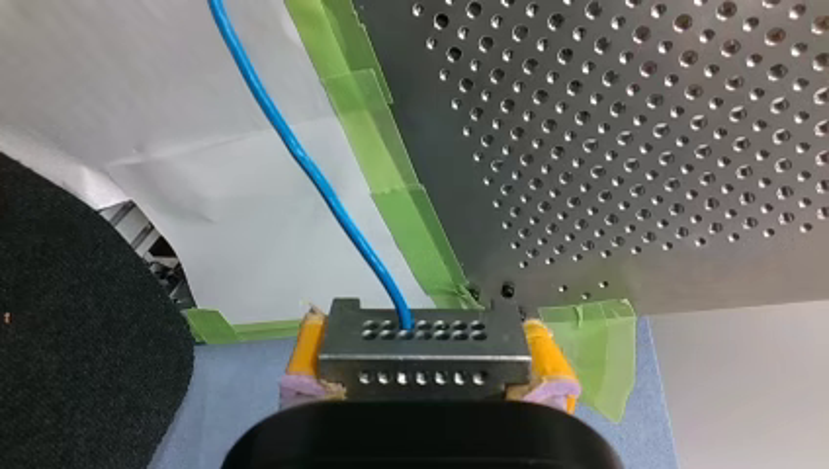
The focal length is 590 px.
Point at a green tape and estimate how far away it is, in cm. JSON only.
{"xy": [595, 327], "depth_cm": 47.0}
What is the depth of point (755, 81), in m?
0.31
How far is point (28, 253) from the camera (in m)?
0.50
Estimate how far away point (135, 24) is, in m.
0.40
